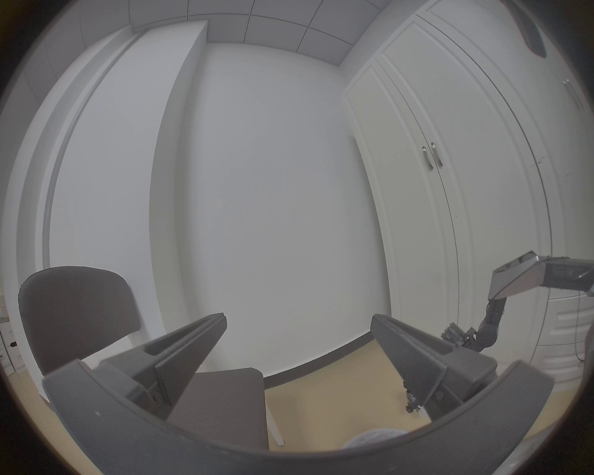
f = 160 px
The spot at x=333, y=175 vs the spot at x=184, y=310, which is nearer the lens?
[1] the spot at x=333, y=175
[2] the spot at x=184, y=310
2

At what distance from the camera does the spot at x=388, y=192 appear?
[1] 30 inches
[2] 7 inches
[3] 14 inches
1

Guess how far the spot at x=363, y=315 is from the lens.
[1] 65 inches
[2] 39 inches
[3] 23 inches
2

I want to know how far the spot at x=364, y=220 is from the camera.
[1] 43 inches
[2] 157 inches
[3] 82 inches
1

